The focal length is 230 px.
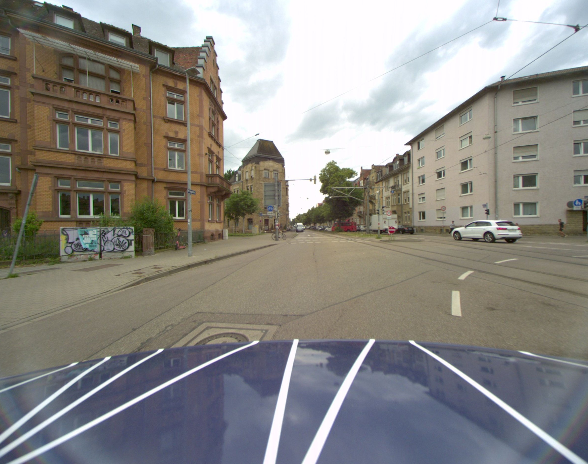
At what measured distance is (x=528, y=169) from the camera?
22480mm

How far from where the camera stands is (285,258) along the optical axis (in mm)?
11343

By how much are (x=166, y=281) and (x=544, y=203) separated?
33.0 metres

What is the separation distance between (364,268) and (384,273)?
1.03 m

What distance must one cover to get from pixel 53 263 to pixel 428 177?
40266mm

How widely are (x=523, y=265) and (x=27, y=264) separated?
18518 millimetres

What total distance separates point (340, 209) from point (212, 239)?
24.8m

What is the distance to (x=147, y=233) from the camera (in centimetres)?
1066

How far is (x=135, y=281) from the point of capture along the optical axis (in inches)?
267

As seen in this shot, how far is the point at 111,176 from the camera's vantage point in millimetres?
13354

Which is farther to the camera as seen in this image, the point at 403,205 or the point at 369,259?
the point at 403,205

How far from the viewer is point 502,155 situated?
2311 centimetres

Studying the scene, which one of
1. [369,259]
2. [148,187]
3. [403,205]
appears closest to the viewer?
[369,259]

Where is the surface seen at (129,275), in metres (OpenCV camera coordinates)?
(-5.34, 1.42, 7.43)

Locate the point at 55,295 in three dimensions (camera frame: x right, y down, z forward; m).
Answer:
(-5.84, 1.55, 5.61)

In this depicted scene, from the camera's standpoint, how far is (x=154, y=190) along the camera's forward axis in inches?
630

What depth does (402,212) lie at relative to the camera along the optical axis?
4205 centimetres

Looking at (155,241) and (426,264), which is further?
(155,241)

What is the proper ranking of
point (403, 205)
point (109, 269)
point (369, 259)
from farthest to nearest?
1. point (403, 205)
2. point (369, 259)
3. point (109, 269)

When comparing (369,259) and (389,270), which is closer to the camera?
(389,270)

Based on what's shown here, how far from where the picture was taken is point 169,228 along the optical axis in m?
12.5

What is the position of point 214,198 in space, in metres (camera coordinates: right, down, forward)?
(-7.13, -3.03, 20.23)

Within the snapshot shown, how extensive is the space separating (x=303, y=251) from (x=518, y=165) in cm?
2533
